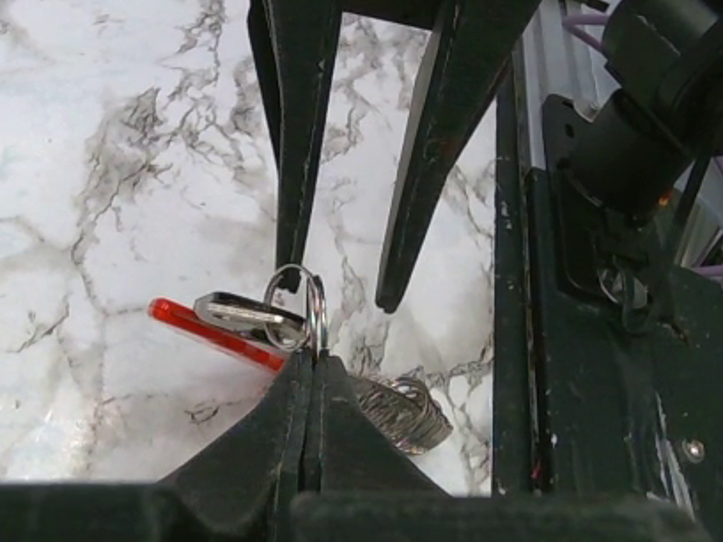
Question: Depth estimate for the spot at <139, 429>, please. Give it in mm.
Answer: 253 mm

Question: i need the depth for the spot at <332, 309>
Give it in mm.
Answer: 323 mm

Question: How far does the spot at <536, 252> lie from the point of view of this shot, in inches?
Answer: 16 in

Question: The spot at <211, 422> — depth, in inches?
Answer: 10 in

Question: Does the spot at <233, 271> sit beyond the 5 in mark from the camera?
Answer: yes

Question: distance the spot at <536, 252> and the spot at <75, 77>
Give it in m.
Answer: 0.27 m

